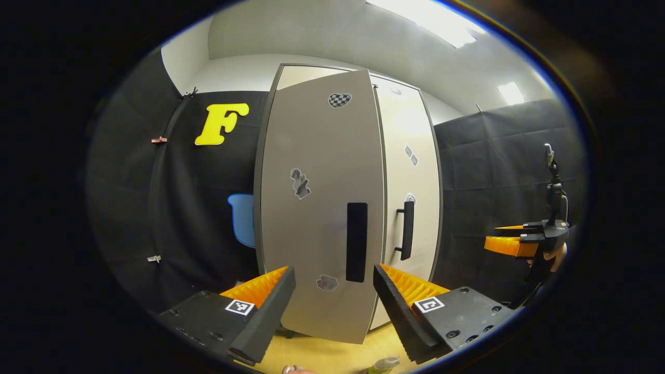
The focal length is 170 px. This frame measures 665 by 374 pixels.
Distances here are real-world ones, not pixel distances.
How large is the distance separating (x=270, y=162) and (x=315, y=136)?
12.2 cm

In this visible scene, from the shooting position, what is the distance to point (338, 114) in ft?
0.972

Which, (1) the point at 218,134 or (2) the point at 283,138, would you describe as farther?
(1) the point at 218,134

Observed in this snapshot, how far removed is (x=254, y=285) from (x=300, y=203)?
228 mm

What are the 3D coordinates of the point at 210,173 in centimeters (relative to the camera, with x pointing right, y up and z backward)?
(-60.9, 8.9, -66.9)

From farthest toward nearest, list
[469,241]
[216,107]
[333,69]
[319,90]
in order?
[469,241] → [216,107] → [333,69] → [319,90]

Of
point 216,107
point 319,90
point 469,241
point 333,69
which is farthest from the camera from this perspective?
point 469,241

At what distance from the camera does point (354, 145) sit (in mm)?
285

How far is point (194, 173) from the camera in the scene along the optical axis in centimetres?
62.0

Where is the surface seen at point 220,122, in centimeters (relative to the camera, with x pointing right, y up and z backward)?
(-59.6, 40.2, -67.0)

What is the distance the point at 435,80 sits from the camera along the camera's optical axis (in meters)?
1.274

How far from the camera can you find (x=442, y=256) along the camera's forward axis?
3.066 ft

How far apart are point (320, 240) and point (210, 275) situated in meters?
0.863

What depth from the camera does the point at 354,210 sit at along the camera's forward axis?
0.281 metres

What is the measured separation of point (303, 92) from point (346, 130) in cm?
17.1

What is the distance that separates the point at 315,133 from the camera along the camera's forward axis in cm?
31.3

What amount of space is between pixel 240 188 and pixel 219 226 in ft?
0.840

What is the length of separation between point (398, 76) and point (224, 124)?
1.857 meters

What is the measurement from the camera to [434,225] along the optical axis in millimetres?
422

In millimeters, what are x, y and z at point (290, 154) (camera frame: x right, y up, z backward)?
(-87, 83, -333)

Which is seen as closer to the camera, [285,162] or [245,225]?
[285,162]

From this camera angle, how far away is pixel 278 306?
86 millimetres

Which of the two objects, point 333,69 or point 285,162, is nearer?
point 285,162
